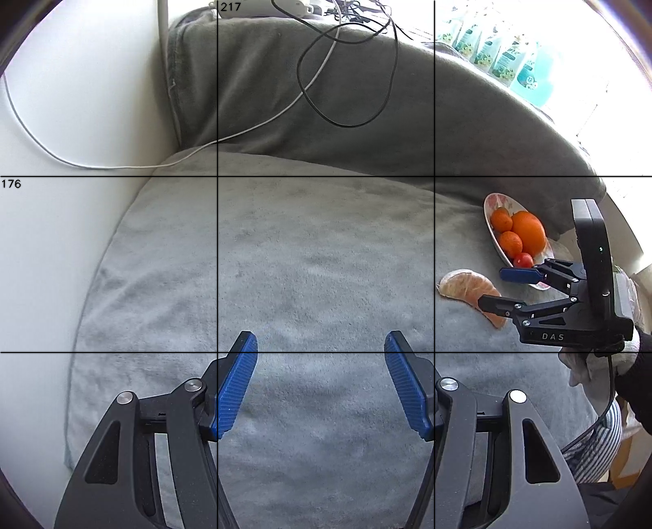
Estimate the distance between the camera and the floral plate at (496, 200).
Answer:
333 millimeters
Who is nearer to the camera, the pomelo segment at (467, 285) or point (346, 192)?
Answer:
the pomelo segment at (467, 285)
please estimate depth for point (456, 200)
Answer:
342 millimeters
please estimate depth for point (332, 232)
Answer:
274 millimeters
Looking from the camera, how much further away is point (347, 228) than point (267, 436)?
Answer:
112 millimeters
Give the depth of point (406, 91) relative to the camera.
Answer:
241 millimeters
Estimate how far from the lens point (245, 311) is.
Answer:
219 millimeters
